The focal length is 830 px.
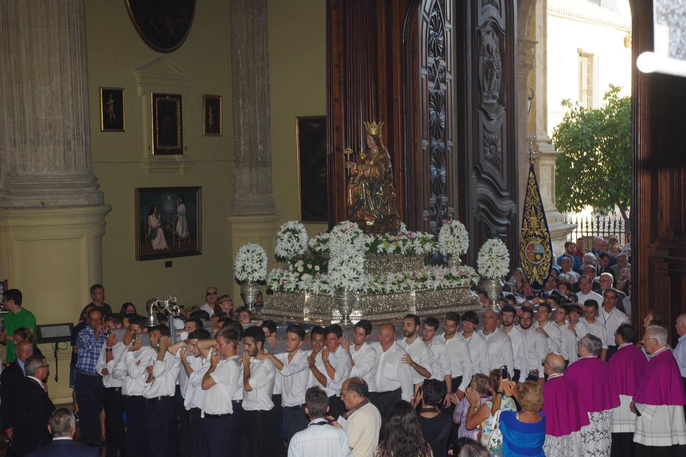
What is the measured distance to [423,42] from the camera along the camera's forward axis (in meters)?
13.3

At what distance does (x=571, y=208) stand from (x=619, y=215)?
34.9ft

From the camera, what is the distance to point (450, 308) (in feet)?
38.9

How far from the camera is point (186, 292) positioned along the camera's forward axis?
15422mm

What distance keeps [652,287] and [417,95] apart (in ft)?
16.3

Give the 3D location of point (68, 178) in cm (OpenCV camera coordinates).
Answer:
(-405, -74, 1228)

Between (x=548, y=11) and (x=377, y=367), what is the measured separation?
1083 inches

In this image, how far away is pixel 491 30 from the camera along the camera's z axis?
15742 millimetres

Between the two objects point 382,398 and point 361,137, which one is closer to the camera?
point 382,398

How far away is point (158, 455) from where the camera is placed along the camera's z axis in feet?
27.9

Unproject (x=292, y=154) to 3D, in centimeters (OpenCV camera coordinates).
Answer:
(-98, -144, 1620)

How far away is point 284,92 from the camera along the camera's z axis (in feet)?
53.1

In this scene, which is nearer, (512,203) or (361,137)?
(361,137)

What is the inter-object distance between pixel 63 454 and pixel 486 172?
38.2 ft

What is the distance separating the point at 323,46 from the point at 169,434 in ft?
30.5

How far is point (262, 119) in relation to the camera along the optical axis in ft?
52.9

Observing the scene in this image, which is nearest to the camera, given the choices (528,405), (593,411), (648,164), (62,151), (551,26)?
(528,405)

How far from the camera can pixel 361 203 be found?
12.5 metres

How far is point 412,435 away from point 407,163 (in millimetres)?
8075

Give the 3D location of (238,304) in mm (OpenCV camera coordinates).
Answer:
(-2025, 1483, 16109)

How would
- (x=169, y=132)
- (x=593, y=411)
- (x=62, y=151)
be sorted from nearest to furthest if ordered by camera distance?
1. (x=593, y=411)
2. (x=62, y=151)
3. (x=169, y=132)

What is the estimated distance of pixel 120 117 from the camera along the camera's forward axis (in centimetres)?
1429

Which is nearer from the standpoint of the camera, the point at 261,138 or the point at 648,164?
the point at 648,164
